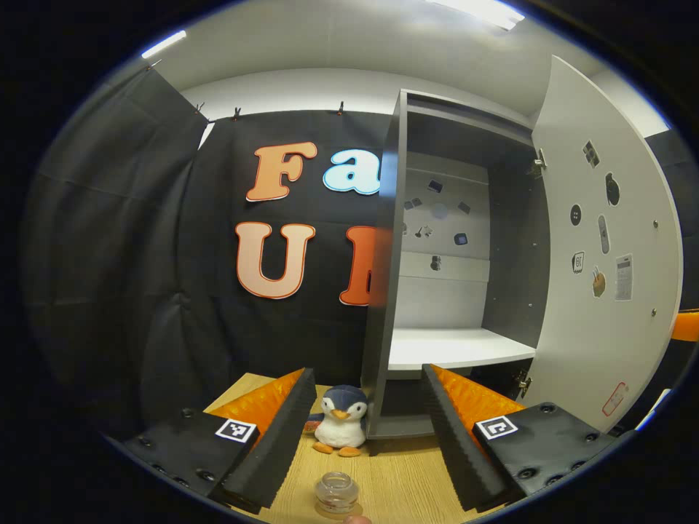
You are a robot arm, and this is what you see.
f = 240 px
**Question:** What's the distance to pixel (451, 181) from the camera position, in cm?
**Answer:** 66 centimetres.

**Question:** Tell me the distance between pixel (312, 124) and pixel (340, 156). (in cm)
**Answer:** 26 centimetres.

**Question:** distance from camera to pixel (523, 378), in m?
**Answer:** 0.35 metres.

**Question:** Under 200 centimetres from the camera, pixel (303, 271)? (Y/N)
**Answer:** Y.

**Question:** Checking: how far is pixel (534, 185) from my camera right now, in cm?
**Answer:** 41 centimetres.

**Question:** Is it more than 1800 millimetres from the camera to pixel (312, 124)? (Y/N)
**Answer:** N.

